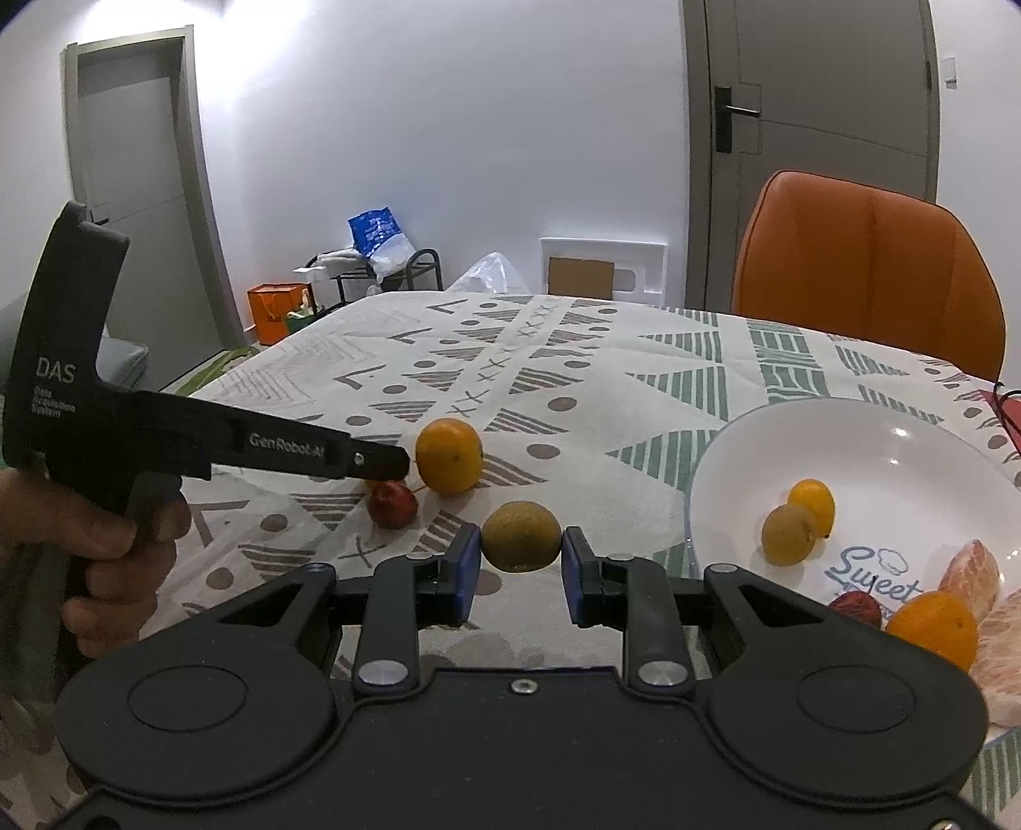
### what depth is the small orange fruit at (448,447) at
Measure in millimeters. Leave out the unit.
236

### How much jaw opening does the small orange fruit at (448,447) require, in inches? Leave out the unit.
1.4

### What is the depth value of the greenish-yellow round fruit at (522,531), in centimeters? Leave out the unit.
13.1

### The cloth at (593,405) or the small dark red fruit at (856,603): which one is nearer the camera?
small dark red fruit

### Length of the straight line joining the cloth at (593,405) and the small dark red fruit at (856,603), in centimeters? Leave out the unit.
20.1

